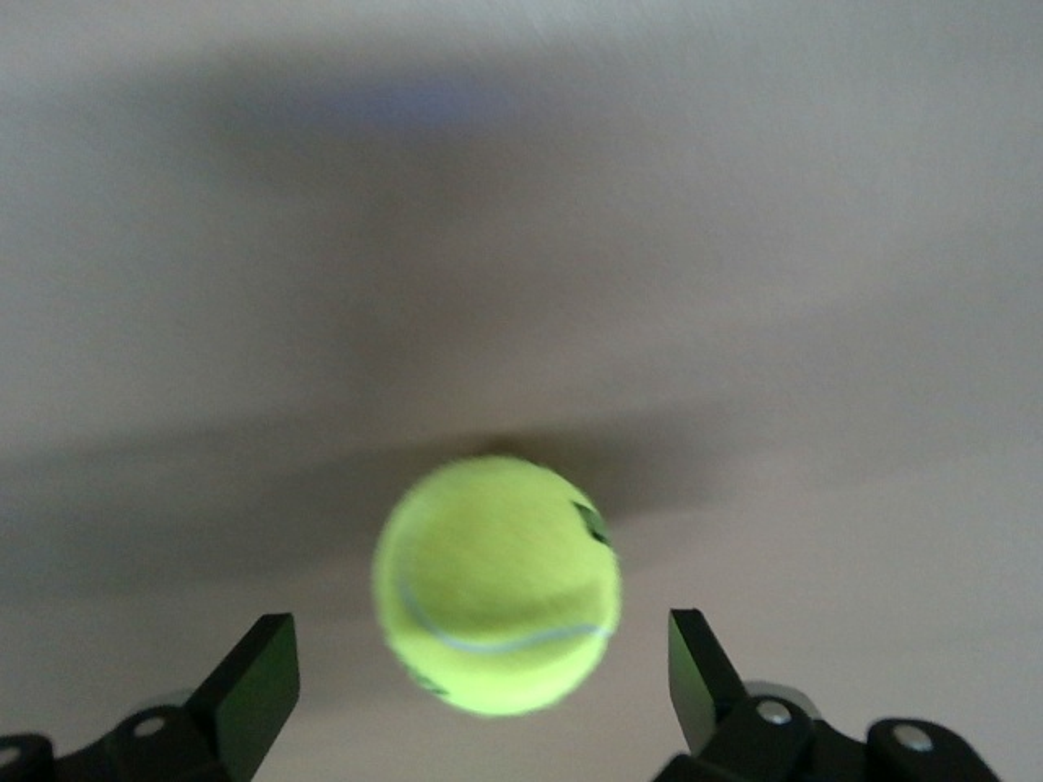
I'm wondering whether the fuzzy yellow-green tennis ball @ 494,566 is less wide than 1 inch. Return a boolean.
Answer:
false
